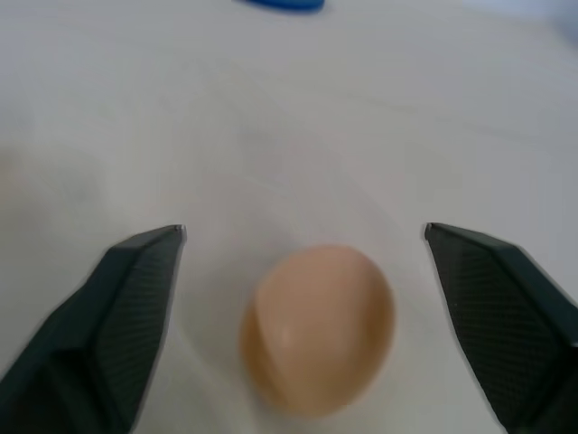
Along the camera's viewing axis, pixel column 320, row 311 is 4.1 in out.
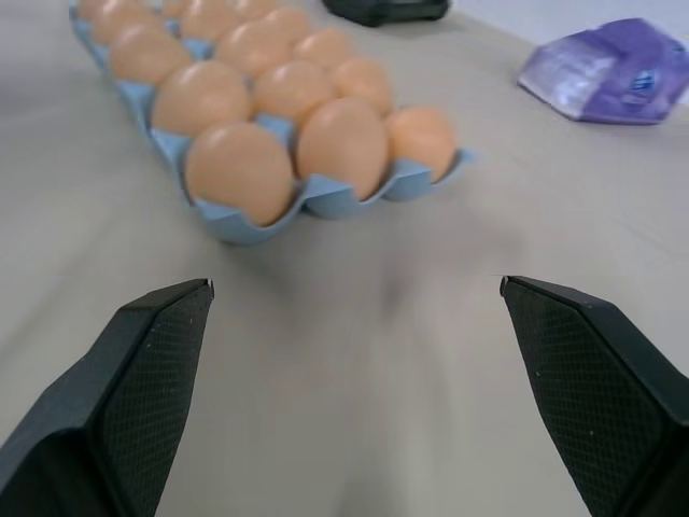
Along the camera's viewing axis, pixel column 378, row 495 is 4.8 in out.
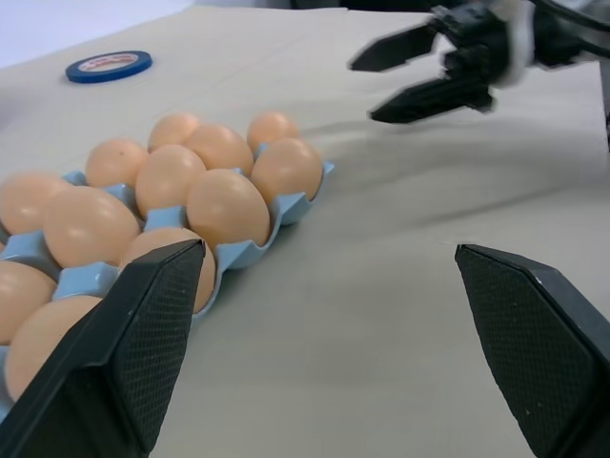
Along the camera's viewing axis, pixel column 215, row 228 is 7.2 in out.
